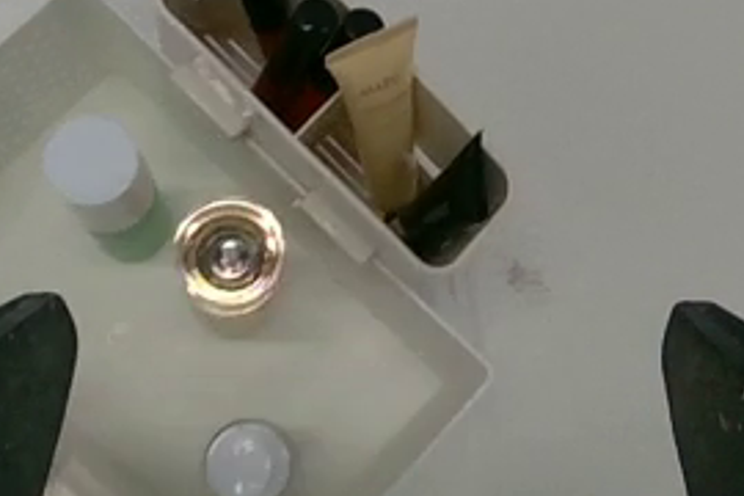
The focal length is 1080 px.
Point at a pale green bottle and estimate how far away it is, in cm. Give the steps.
Position in the image: (100, 180)
Edges: (75, 216), (144, 161)
Size in pixels = √((144 - 75)² + (216 - 161)²) = 88 px
Physical size ≈ 2.8 cm
Distance = focal length · physical size / size in pixels = 1080 · 2.8 / 88 = 34.4 cm
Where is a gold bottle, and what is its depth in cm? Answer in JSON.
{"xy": [230, 260], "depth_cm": 35.4}
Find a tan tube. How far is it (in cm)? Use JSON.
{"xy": [373, 103], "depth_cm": 32.8}
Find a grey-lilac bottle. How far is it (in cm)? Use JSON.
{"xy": [249, 467], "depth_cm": 33.6}
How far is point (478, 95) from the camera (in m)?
0.48
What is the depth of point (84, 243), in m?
0.44
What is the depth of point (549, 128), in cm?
48.4
